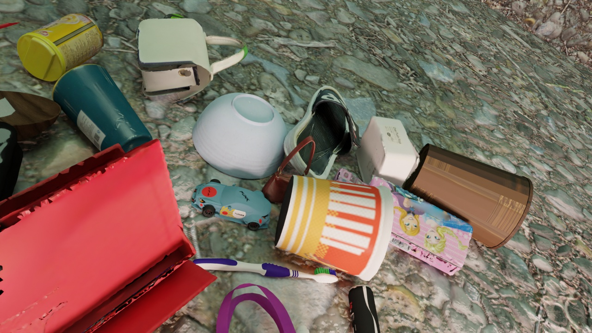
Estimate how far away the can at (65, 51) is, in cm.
61.1
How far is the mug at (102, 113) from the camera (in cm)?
54.7
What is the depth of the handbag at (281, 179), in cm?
58.1
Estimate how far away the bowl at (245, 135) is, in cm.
64.3
